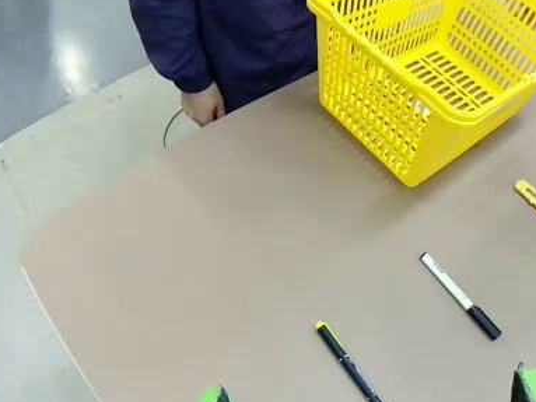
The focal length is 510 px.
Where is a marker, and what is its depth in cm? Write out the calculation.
Position in the image: (475, 313)
Endpoints: (421, 256), (498, 337)
Size in the image = √((498 − 421)² + (337 − 256)²) = 112 px
True size ≈ 13.7 cm
Depth = focal length × true size / size in the image = 510 × 13.7 / 112 = 62.4 cm
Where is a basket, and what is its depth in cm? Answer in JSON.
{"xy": [438, 41], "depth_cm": 81.5}
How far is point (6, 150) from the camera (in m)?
1.586
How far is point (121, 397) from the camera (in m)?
0.475
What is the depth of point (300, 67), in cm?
82.1
